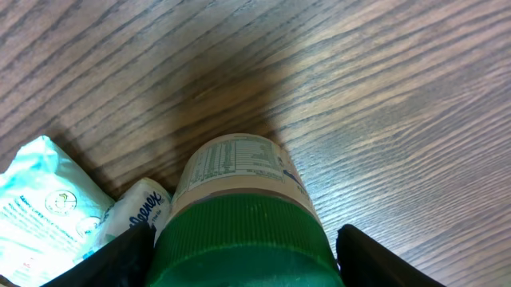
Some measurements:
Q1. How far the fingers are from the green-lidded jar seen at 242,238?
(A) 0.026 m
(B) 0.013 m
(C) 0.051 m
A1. (A)

